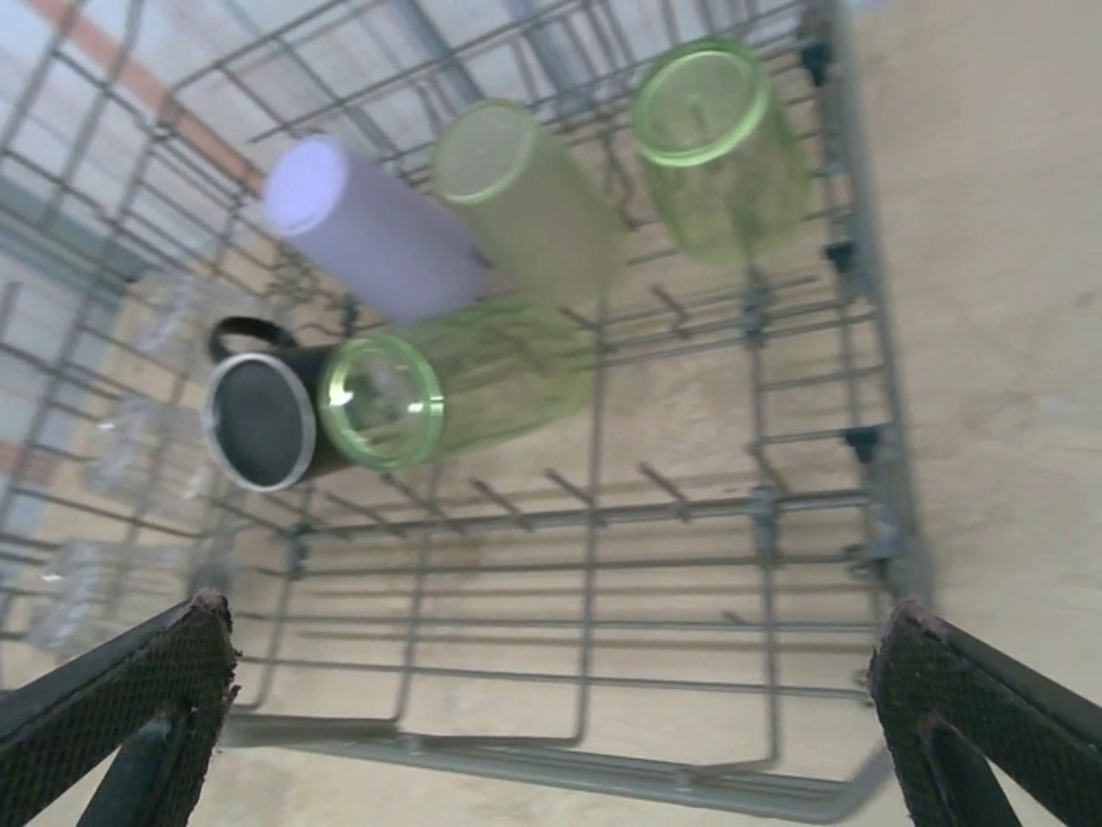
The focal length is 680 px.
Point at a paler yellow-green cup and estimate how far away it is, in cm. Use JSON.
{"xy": [717, 145], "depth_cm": 29.6}
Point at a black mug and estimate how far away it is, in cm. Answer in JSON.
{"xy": [262, 426], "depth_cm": 38.3}
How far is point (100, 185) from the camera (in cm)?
72.5
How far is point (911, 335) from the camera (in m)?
0.35
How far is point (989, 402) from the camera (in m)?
0.32
